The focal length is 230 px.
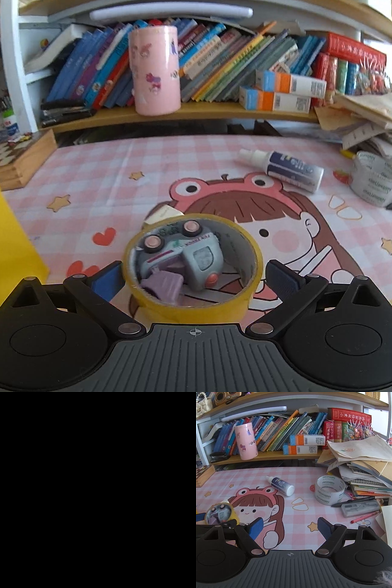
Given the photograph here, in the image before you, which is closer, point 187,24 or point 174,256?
point 174,256

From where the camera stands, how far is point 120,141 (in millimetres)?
385

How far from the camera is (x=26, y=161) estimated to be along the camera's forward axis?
288mm

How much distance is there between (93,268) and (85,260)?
0.014m

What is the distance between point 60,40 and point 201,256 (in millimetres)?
465

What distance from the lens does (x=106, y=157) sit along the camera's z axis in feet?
1.118

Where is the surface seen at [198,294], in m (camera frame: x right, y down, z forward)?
(0.002, 0.073, 0.157)

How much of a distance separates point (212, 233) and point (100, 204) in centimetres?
15.0

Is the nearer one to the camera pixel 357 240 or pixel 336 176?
pixel 357 240

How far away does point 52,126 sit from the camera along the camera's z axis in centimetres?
38.9

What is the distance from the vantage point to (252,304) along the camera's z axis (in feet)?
0.489

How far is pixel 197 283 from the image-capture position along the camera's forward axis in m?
0.139

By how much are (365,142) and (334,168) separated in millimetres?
92

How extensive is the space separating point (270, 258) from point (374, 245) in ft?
0.422

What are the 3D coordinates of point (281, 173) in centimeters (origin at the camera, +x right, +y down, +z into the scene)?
(10.5, -2.8, 26.3)

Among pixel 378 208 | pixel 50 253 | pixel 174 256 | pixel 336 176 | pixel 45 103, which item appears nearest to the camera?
pixel 174 256

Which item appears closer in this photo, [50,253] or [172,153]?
[50,253]

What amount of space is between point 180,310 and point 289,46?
19.82 inches

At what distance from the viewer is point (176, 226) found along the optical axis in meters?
0.158

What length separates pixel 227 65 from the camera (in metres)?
0.393

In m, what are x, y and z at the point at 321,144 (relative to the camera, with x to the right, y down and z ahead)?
(0.240, -0.100, 0.377)

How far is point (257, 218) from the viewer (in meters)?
0.223

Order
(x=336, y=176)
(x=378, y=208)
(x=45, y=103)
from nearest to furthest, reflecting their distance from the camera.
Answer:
1. (x=378, y=208)
2. (x=336, y=176)
3. (x=45, y=103)
